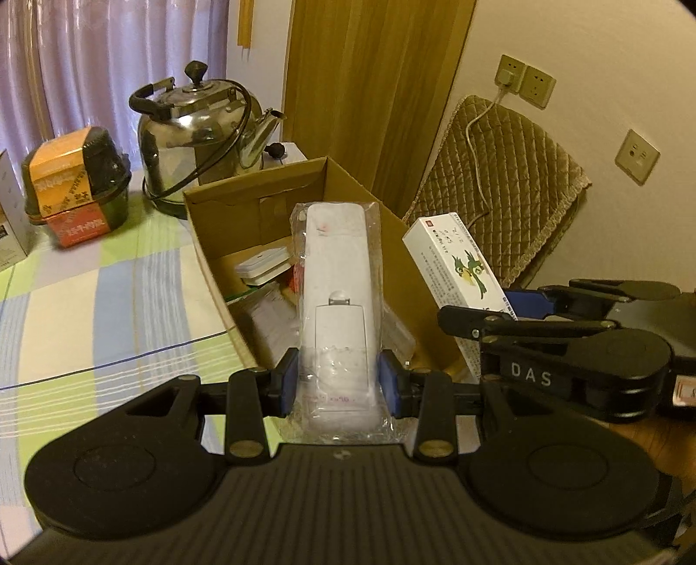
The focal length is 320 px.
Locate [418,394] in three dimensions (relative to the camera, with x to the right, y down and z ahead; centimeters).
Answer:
(2.5, 3.8, 9.9)

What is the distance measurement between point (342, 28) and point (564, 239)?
0.696m

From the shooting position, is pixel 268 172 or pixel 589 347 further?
pixel 268 172

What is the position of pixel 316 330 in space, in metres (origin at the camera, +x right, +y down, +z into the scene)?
(-0.012, 0.025, 0.154)

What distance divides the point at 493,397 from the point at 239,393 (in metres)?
0.072

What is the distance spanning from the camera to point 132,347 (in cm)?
33.8

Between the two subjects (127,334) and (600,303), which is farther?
(127,334)

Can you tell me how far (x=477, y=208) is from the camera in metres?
0.768

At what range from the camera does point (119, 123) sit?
1.103 meters

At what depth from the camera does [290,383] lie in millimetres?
120

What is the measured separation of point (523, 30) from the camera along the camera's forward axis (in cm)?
51.6

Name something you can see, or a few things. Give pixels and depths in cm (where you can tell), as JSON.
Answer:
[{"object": "orange-and-red labelled black tub", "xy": [74, 187], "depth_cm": 34.3}, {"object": "open brown cardboard box", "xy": [209, 244]}, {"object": "clear plastic bag", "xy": [337, 304]}, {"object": "striped green-blue-cream tablecloth", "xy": [87, 304], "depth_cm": 35.9}]

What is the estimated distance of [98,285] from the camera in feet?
1.255

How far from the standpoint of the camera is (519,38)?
1.765ft

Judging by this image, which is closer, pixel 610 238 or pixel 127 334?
pixel 127 334

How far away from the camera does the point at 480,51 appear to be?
2.148 feet

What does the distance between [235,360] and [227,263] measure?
154mm

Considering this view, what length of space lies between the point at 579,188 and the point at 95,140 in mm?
855
